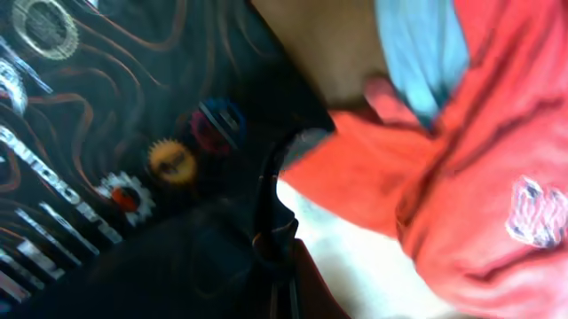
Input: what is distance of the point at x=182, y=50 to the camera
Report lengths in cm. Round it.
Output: 20 centimetres
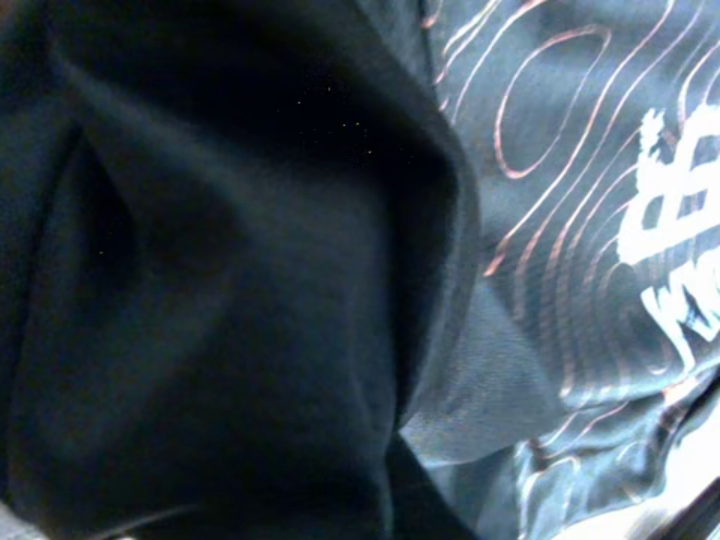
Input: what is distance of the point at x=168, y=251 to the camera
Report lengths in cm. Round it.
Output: 7 centimetres
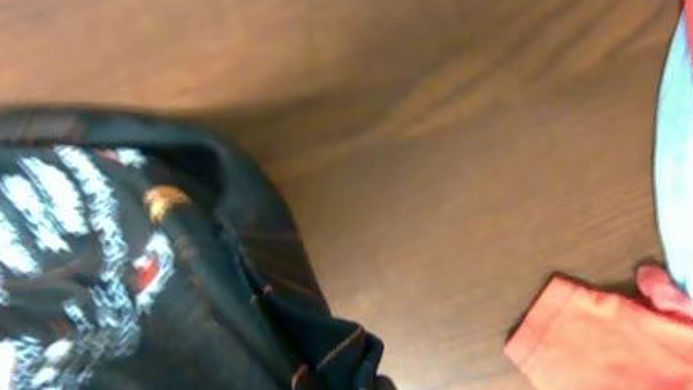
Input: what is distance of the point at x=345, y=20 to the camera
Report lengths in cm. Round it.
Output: 38 centimetres
